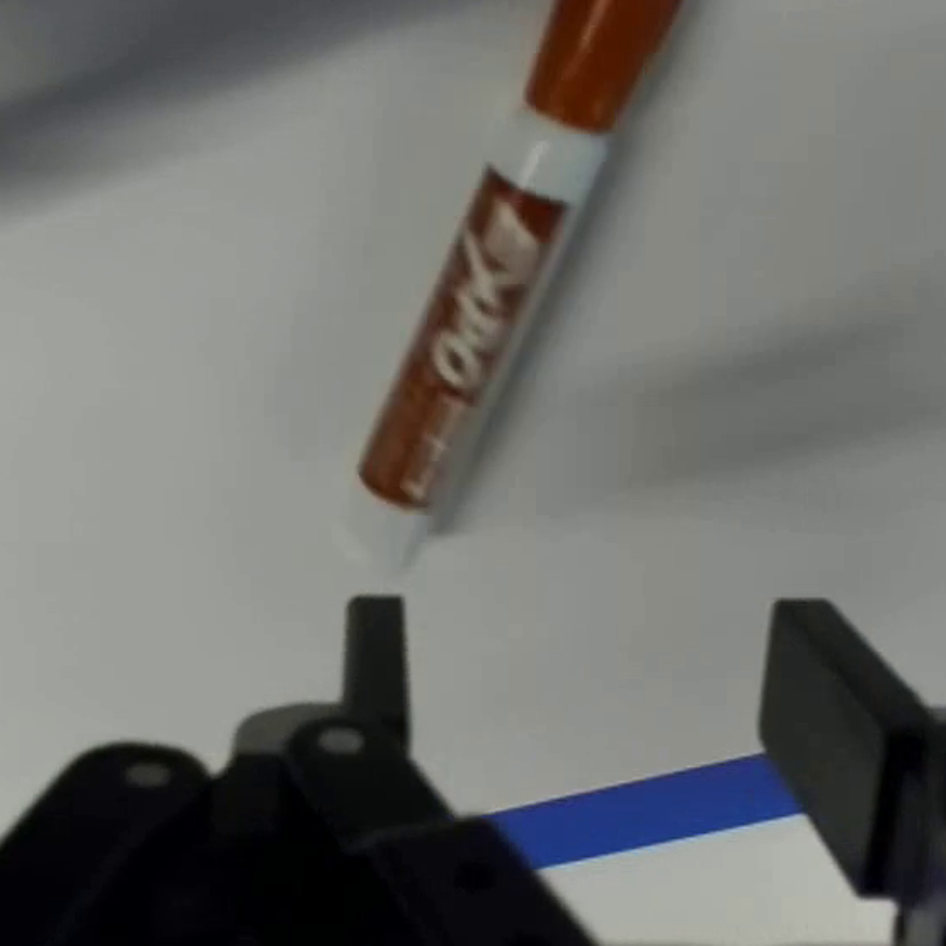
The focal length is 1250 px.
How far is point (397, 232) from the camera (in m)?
0.226
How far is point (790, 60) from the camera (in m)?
0.208
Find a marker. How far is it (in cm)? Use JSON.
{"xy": [613, 12], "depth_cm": 19.4}
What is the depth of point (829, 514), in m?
0.259
